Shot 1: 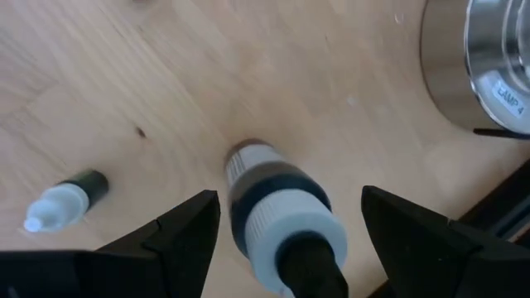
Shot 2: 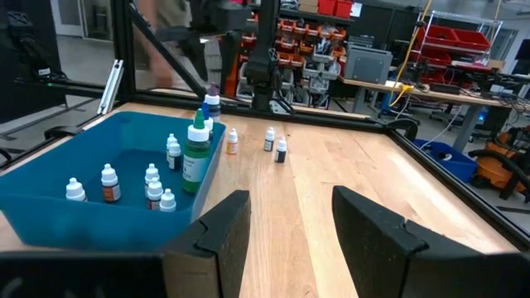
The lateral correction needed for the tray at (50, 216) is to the left.
